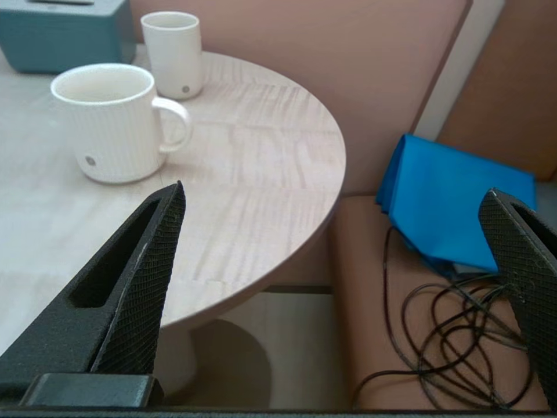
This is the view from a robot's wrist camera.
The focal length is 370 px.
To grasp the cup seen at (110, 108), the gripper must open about 4 inches.
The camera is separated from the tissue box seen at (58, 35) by 20 inches.
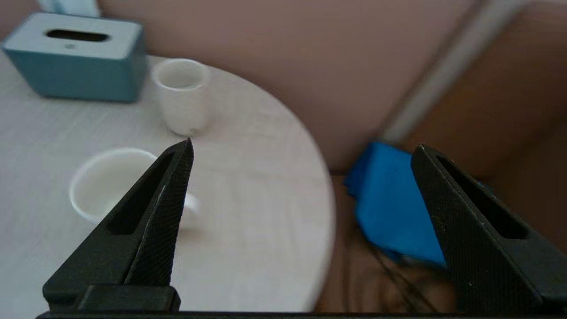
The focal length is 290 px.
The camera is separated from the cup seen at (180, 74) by 17 inches.
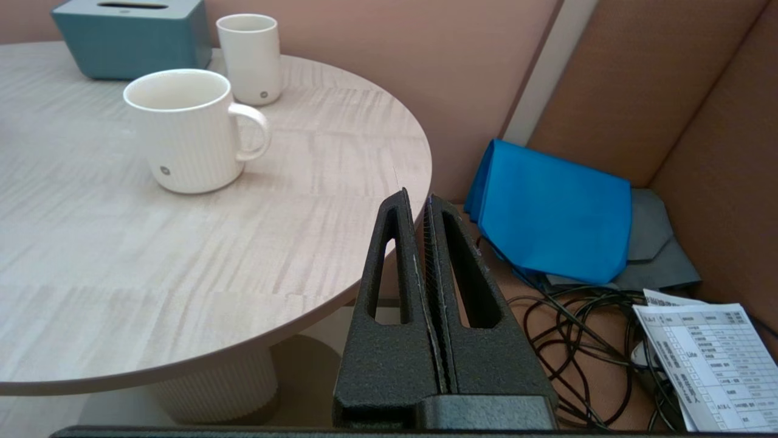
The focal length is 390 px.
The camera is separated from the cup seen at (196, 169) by 14 inches.
